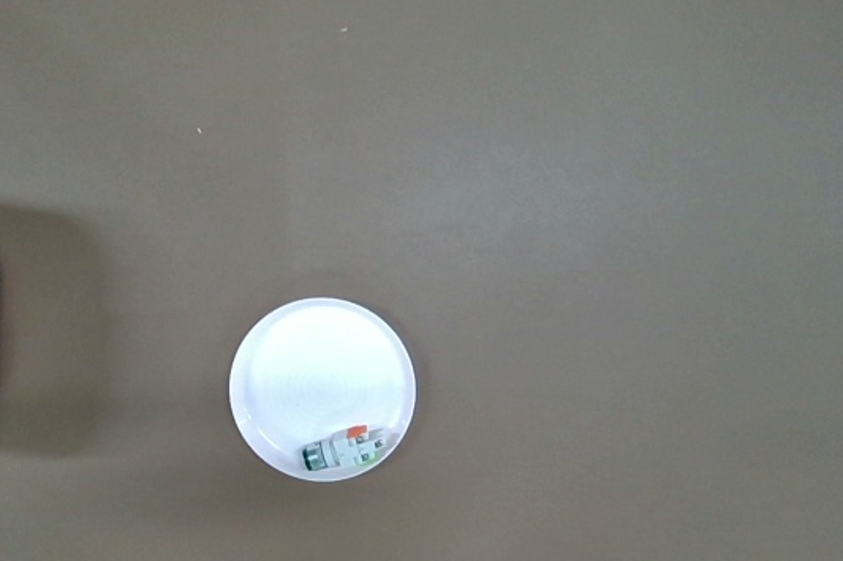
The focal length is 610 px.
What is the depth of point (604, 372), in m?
0.615
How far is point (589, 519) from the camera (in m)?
0.638
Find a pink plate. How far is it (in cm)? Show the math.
Pixel: (309, 378)
Endpoints: (230, 390), (416, 390)
Size in the image = 416 − 230 = 186 px
True size ≈ 18.6 cm
Distance = focal length × true size ÷ size in the image = 610 × 18.6 ÷ 186 = 61.0 cm
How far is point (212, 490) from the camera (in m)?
0.644
